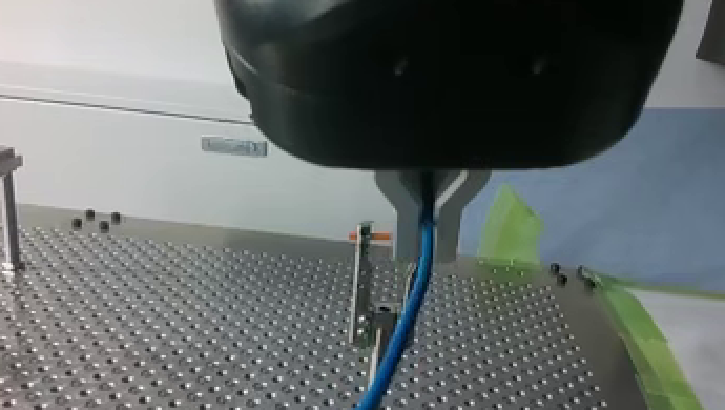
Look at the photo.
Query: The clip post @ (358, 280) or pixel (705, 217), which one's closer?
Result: The clip post @ (358, 280).
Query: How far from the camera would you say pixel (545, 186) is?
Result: 98.1 centimeters.
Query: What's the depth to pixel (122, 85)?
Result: 130.7 centimeters.
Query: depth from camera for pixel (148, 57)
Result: 139.7 centimeters.
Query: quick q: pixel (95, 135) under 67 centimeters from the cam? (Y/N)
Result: N.
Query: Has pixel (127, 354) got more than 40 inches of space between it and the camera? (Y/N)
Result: N.
